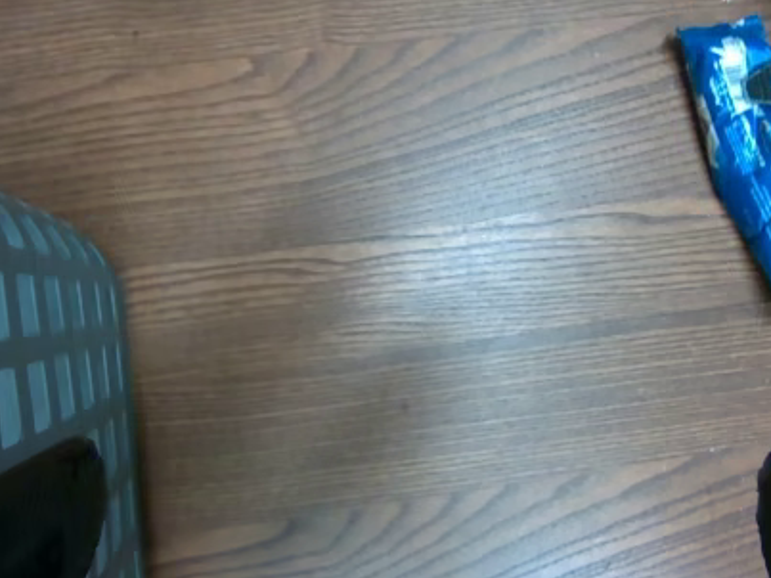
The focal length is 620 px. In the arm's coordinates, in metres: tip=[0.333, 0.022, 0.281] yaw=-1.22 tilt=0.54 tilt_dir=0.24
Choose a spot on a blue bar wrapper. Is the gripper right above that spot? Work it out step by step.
Blue bar wrapper: pixel (768, 163)
Going straight down, the gripper lands at: (392, 346)
Gap right in the picture ≈ 0.229 m
Gap up in the picture ≈ 0.113 m
Picture right, in the arm's axes = (cos(yaw), sin(yaw)) = (cos(-1.22), sin(-1.22)) = (0.344, -0.939)
Picture up, in the arm's axes = (-sin(yaw), cos(yaw)) = (0.939, 0.344)
Move = gap right * picture right + gap up * picture up = 0.229 * (0.344, -0.939) + 0.113 * (0.939, 0.344) = (0.185, -0.176) m
Goal = tip + move = (0.333, 0.022) + (0.185, -0.176) = (0.518, -0.154) m
Distance to move = sqrt(0.185^2 + (-0.176)^2) = 0.255 m
Lined up (within 0.02 m)? 0.255 >= 0.02, so no
